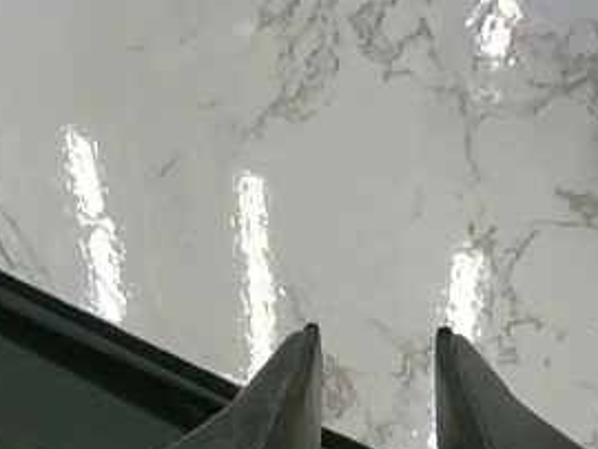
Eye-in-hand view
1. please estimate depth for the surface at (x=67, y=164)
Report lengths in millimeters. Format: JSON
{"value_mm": 284}
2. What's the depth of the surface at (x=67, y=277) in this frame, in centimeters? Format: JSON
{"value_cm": 32.0}
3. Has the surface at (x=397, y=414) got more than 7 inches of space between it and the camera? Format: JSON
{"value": true}
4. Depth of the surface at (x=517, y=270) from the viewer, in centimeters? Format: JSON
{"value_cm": 20.4}
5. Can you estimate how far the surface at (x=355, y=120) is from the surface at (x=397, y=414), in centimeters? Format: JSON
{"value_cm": 9.5}
